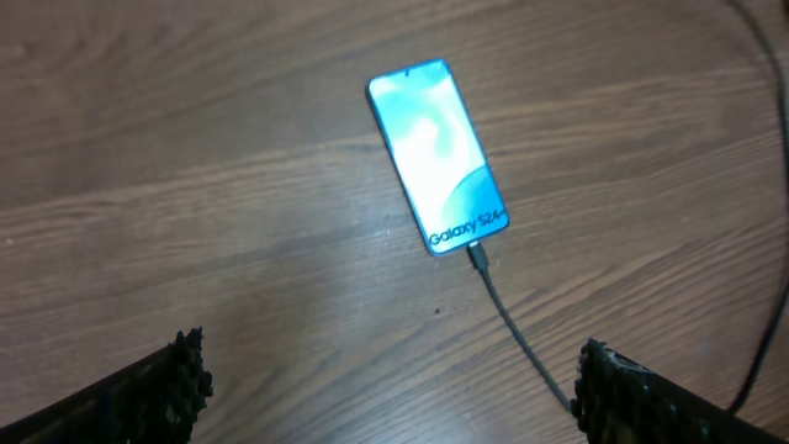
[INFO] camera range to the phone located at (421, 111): 34.0cm
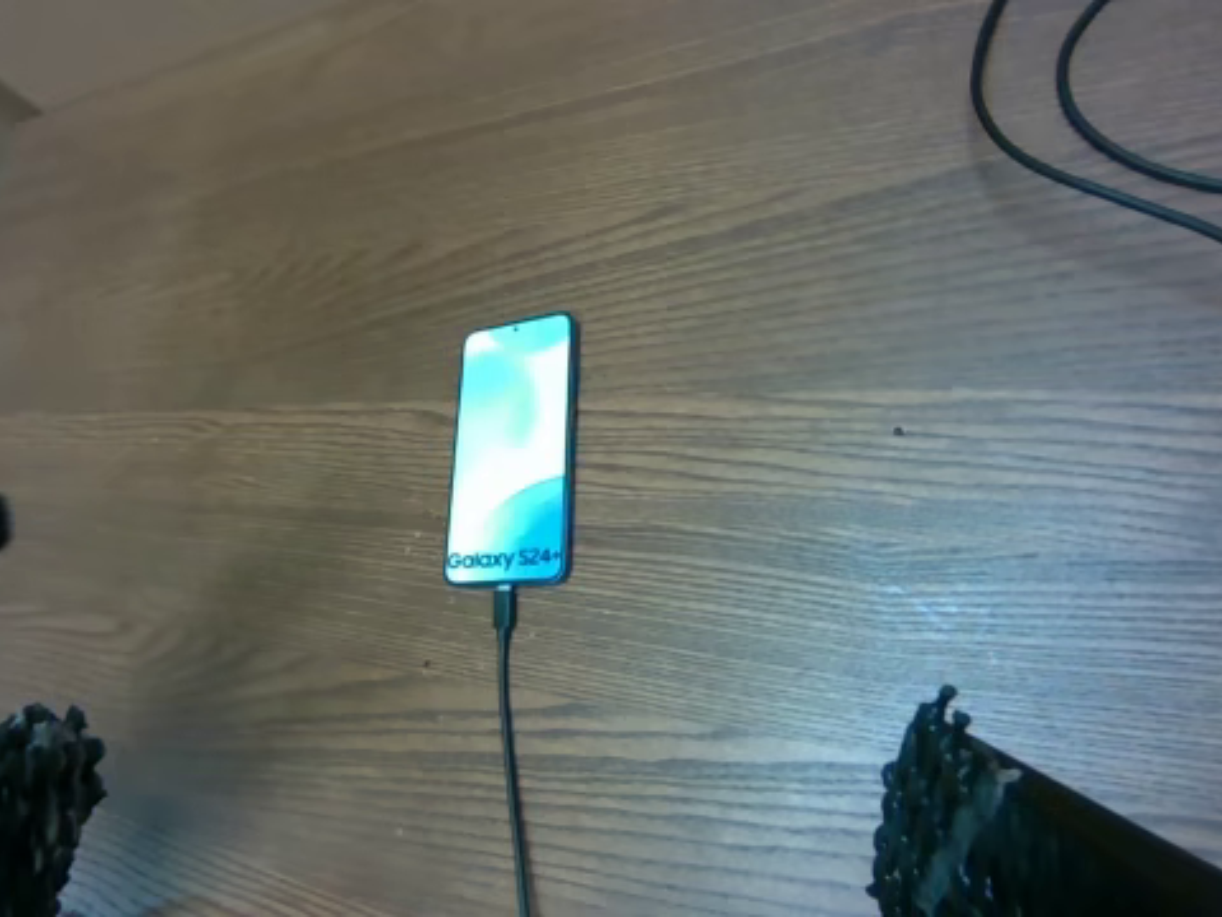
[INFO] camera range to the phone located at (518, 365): 48.9cm
